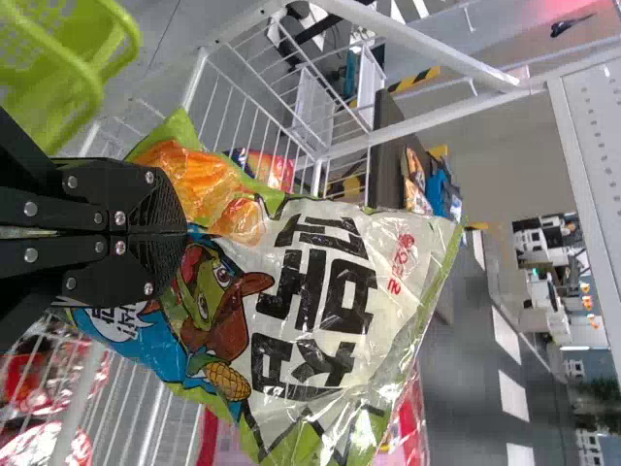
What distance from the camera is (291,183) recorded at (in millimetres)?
611

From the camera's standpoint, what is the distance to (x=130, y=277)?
0.134m

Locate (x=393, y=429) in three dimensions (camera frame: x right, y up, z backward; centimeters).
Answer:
(7.6, -19.4, -36.9)

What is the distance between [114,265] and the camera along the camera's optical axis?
127 mm

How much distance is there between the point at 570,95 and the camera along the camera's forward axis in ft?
1.441

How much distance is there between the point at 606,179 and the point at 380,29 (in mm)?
284

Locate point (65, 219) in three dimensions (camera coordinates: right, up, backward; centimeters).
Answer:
(-7.2, 0.3, -10.9)

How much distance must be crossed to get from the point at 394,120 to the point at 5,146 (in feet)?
5.420

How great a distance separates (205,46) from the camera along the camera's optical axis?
0.479 metres

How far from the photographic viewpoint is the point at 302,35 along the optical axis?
2.399 metres

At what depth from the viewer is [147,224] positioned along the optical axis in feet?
0.472

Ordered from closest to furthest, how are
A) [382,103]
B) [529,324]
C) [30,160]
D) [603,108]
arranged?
[30,160]
[603,108]
[382,103]
[529,324]

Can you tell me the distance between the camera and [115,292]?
12.9 centimetres

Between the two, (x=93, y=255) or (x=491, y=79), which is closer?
(x=93, y=255)

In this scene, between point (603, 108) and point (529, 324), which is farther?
point (529, 324)

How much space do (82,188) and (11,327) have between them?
42mm

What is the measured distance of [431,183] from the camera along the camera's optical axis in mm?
1684

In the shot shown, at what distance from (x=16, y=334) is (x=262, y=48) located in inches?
92.57

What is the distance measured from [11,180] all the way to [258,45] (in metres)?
2.319

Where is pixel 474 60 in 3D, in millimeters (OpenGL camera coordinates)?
(195, 208, -463)

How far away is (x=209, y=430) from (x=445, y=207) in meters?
1.505

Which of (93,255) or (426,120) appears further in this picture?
(426,120)

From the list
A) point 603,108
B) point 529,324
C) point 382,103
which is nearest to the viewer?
point 603,108
